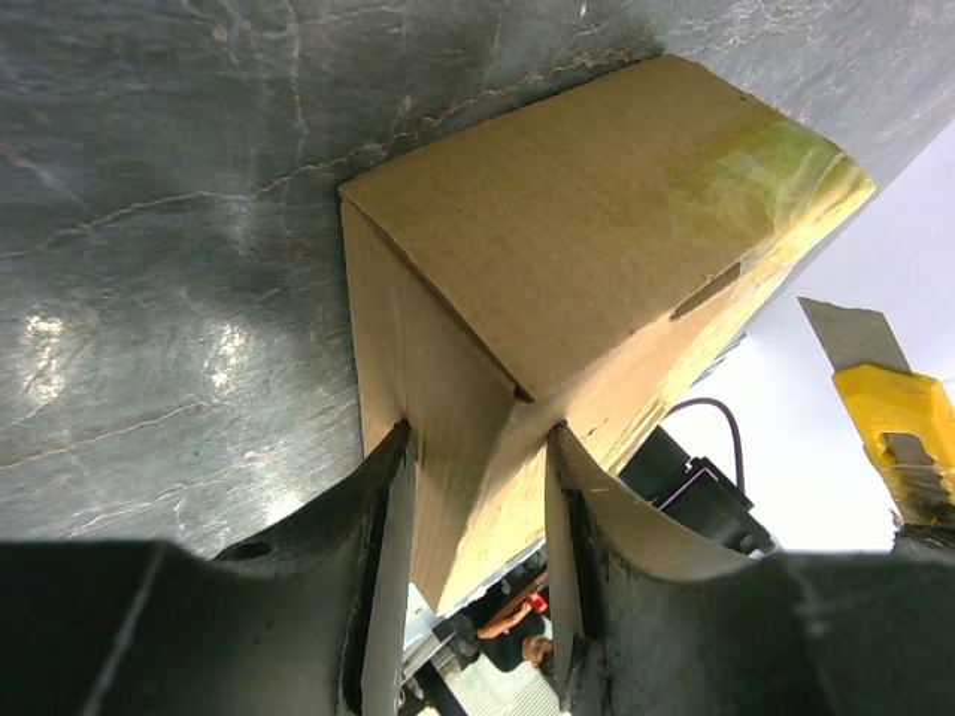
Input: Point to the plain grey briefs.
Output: This photo doesn't show any plain grey briefs.
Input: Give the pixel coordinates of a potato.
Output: I can't tell, because I don't see any potato.
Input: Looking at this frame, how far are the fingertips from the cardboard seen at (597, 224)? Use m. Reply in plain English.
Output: approx 0.070 m
